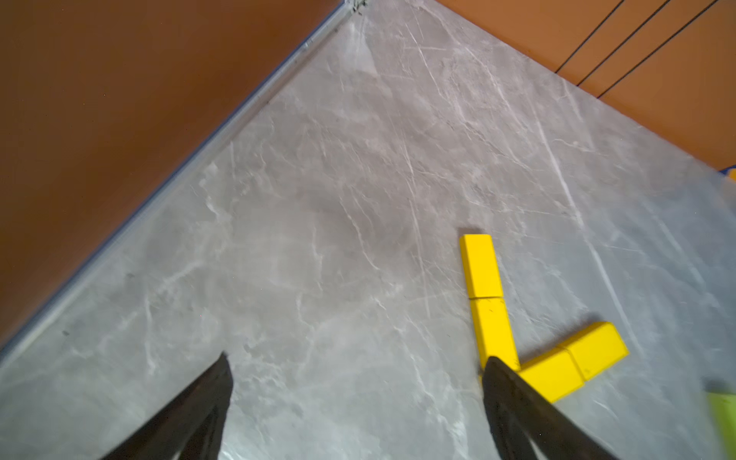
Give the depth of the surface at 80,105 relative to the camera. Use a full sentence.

The photo places the surface at 80,105 at a depth of 17.8 cm.

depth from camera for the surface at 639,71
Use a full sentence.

Looking through the camera, the surface at 639,71 is about 35.1 cm away.

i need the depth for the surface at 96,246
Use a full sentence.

The distance from the camera to the surface at 96,246 is 23.0 cm.

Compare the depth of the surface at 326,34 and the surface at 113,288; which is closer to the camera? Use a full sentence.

Between the surface at 113,288 and the surface at 326,34, the nearer to the camera turns out to be the surface at 113,288.

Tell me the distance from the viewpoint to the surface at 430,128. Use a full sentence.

The surface at 430,128 lies at roughly 32.4 cm from the camera.

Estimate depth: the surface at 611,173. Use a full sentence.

Looking through the camera, the surface at 611,173 is about 34.2 cm away.

